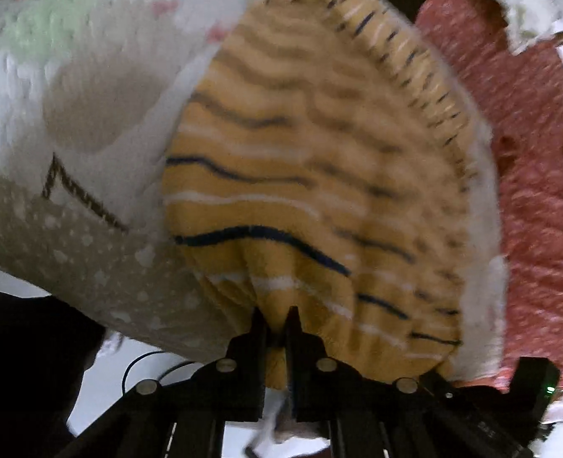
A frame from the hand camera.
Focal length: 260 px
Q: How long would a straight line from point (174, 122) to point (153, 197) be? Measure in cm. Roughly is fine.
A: Around 4 cm, point to point.
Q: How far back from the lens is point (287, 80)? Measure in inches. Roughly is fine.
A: Point (287, 80) sits about 6 in away.
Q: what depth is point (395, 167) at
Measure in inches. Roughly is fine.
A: It's 8 in away.
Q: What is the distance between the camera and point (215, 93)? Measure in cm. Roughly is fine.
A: About 13 cm from the camera.
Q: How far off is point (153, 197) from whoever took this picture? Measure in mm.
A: Roughly 125 mm.
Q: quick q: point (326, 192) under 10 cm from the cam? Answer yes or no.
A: no
